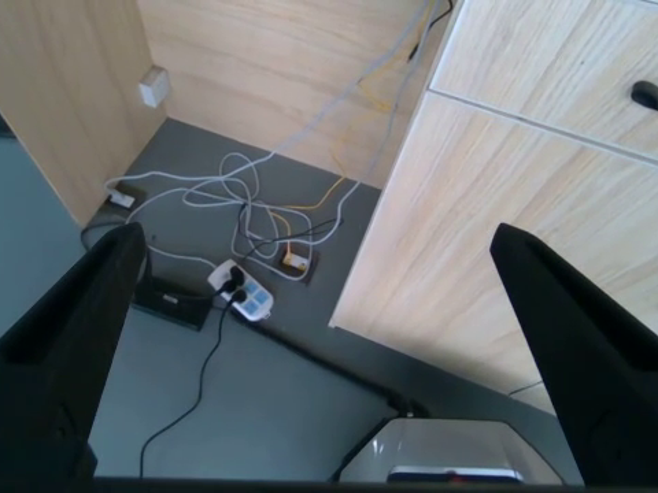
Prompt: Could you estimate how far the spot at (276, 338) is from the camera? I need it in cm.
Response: Its depth is about 106.9 centimetres.

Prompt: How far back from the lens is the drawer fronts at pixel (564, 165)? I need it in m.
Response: 0.501 metres from the camera.

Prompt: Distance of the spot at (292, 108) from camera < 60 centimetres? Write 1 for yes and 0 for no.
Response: 0

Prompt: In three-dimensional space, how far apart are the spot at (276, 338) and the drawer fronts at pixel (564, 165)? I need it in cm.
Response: It comes to 74.2 centimetres.

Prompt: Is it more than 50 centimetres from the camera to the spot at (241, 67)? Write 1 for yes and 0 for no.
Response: 1

